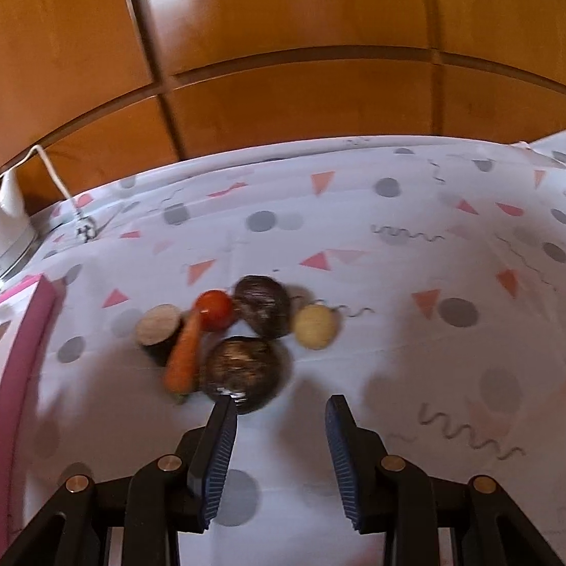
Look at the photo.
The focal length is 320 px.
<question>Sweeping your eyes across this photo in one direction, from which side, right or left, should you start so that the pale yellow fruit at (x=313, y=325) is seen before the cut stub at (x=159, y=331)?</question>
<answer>Right</answer>
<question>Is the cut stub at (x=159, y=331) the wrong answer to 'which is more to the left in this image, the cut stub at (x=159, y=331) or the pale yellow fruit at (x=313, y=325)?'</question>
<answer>No</answer>
